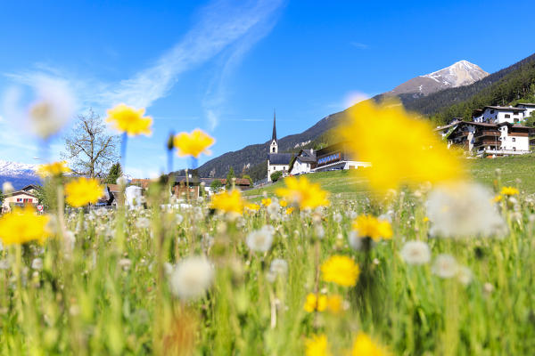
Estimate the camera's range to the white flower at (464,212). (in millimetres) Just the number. 233
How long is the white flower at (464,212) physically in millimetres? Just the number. 43
